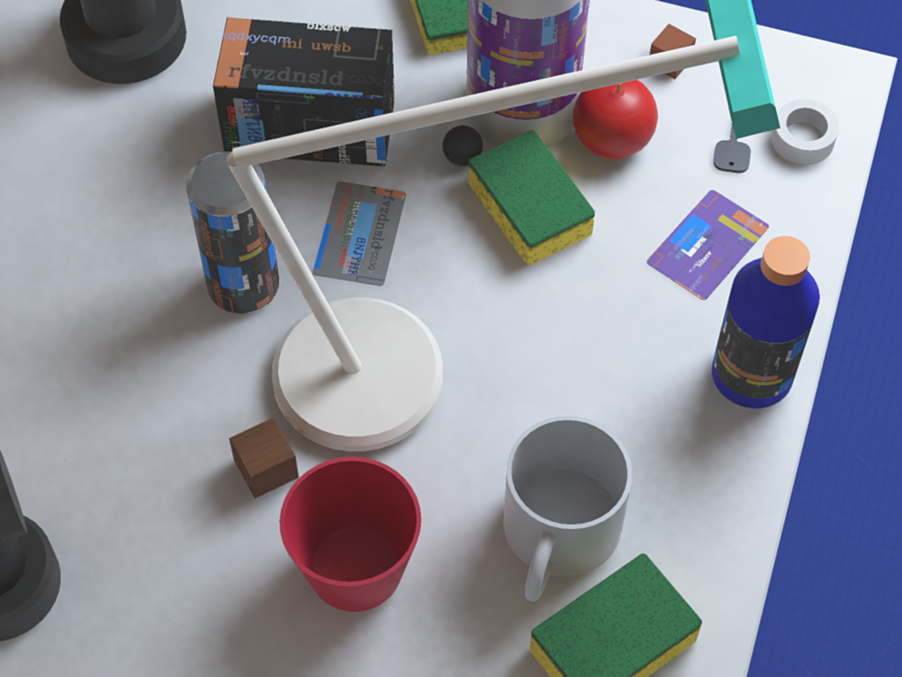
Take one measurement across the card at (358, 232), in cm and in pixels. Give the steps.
Physical span: about 5.4 cm
Edges: (325, 224), (394, 242)
Span in the image = sqrt((394 - 325)^2 + (242 - 224)^2) = 71 px
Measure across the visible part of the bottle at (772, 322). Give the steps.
Physical span: about 5.8 cm
Edges: (726, 307), (808, 335)
Span in the image = sqrt((808 - 726)^2 + (335 - 307)^2) = 87 px
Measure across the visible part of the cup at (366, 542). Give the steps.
Physical span: about 9.3 cm
Edges: (312, 468), (397, 585)
Span in the image = sqrt((397 - 312)^2 + (585 - 468)^2) = 145 px
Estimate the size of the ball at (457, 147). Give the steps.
Physical span: about 3.0 cm
Edges: (447, 158), (476, 131)
Span in the image = sqrt((476 - 447)^2 + (158 - 131)^2) = 40 px
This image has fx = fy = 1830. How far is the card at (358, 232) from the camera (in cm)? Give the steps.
Depth = focal length * physical span / span in the image = 1830 * 5.4 / 71 = 139.2 cm
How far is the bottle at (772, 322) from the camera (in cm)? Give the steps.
Depth = focal length * physical span / span in the image = 1830 * 5.8 / 87 = 122.0 cm
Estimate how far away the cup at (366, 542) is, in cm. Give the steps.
Depth = focal length * physical span / span in the image = 1830 * 9.3 / 145 = 117.4 cm
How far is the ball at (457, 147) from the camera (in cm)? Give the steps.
Depth = focal length * physical span / span in the image = 1830 * 3.0 / 40 = 137.2 cm
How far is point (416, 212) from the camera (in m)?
1.38
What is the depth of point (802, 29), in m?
2.34
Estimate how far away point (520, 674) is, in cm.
119.4
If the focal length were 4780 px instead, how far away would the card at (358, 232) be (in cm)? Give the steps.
Depth = focal length * physical span / span in the image = 4780 * 5.4 / 71 = 363.5 cm
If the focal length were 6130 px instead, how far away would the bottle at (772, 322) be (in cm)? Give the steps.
Depth = focal length * physical span / span in the image = 6130 * 5.8 / 87 = 408.7 cm
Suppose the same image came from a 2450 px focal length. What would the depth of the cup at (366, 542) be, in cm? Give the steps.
Depth = focal length * physical span / span in the image = 2450 * 9.3 / 145 = 157.1 cm
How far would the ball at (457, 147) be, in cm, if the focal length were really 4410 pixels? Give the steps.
Depth = focal length * physical span / span in the image = 4410 * 3.0 / 40 = 330.8 cm
